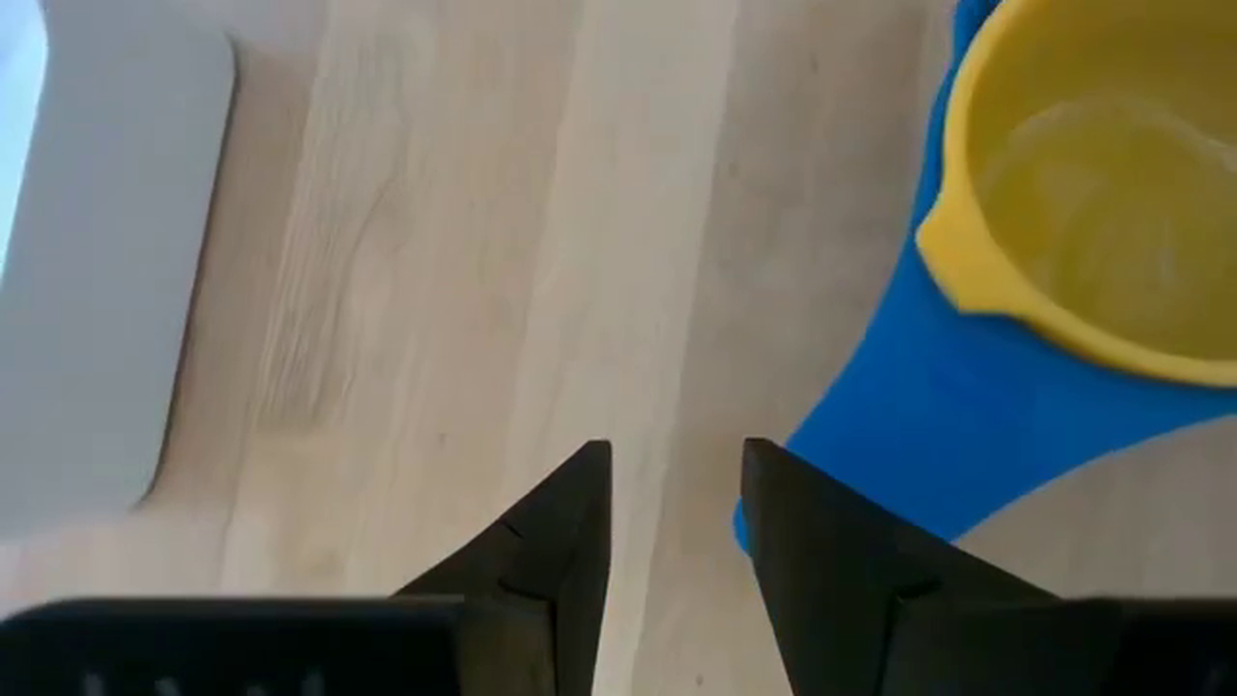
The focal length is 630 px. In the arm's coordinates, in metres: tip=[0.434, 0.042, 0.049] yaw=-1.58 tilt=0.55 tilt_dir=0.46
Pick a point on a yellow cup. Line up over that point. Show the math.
Yellow cup: at (1075, 238)
Spot straight below the gripper: (718, 455)
Gap right in the picture ≈ 0.073 m
Gap up in the picture ≈ 0.043 m
Picture right, in the arm's axes = (cos(yaw), sin(yaw)) = (cos(-1.58), sin(-1.58)) = (-0.009, -1.000)
Picture up, in the arm's axes = (-sin(yaw), cos(yaw)) = (1.000, -0.009)
Move = gap right × picture right + gap up × picture up = 0.073 × (-0.009, -1.000) + 0.043 × (1.000, -0.009) = (0.042, -0.073) m
New position = tip + move = (0.434, 0.042) + (0.042, -0.073) = (0.476, -0.031) m
Length of the move = √(0.042² + (-0.073)²) = 0.084 m
Lined up to begin with (within 0.02 m)? 0.084 ≥ 0.02, so no
